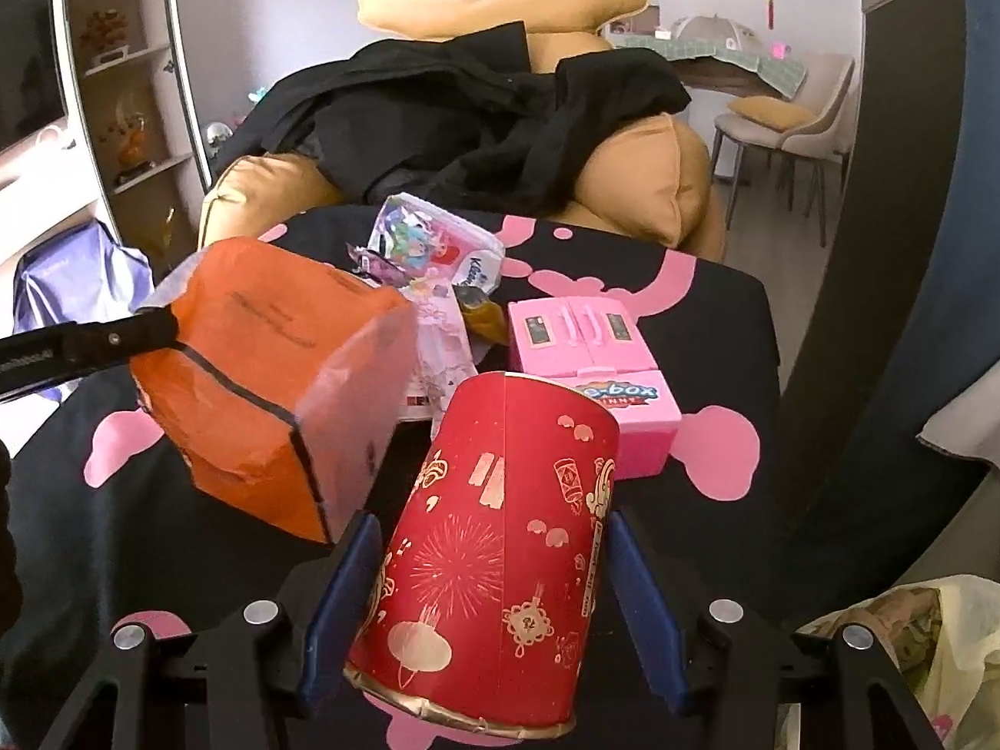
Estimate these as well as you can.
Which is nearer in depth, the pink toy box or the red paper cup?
The red paper cup.
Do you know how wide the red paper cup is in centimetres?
About 4.7 centimeters.
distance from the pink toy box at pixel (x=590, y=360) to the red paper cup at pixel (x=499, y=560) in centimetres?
About 16.4 centimeters.
